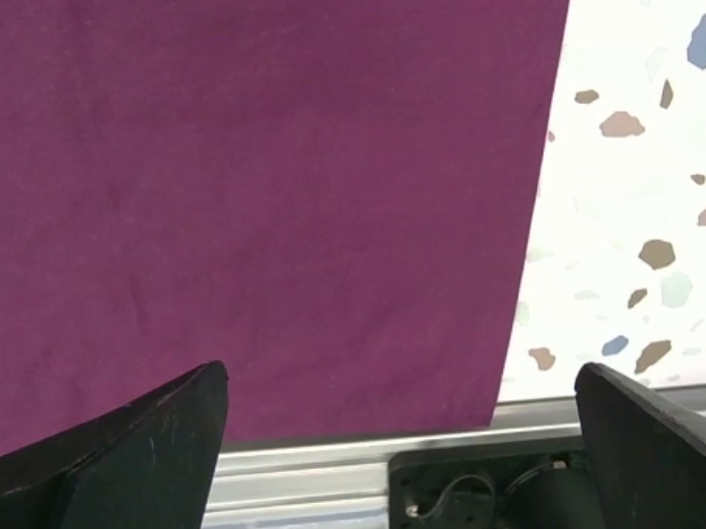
Tell me which of the point at (637, 506) and the point at (445, 452) is more distant from the lens.
=> the point at (445, 452)
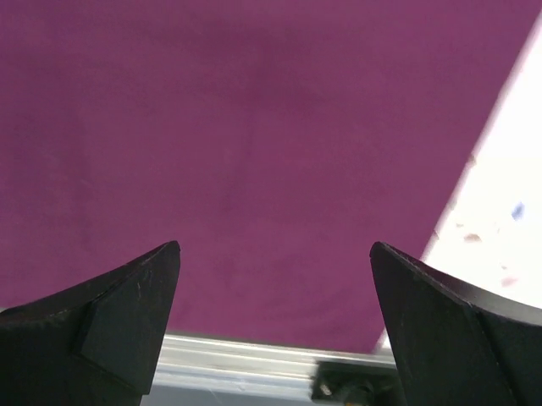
Tell me which of the point at (456, 200) and the point at (389, 40) is more distant from the lens.
=> the point at (456, 200)
